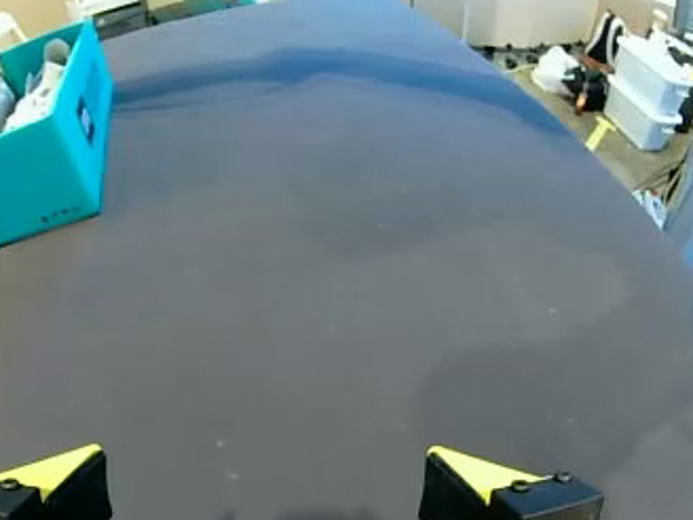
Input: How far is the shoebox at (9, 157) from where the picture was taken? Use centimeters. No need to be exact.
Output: Approximately 35 cm
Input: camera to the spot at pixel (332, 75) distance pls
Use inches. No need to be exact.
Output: Approximately 26 in
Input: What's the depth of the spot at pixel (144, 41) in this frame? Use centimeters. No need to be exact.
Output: Approximately 81 cm
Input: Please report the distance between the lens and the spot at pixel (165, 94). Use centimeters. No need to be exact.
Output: Approximately 63 cm
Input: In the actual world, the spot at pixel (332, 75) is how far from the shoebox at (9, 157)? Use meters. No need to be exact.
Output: Approximately 0.48 m
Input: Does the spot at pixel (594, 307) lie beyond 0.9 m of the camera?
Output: No
